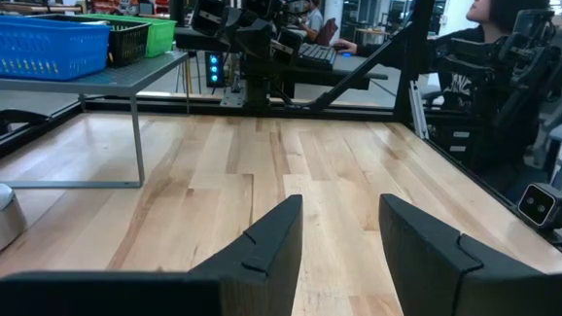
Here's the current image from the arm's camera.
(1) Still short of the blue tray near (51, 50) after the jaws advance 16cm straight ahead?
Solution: Yes
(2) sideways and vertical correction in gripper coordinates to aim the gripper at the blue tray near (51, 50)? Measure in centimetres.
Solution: Left by 29.8cm, up by 4.3cm
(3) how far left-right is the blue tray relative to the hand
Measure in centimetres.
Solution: Left by 29.8cm
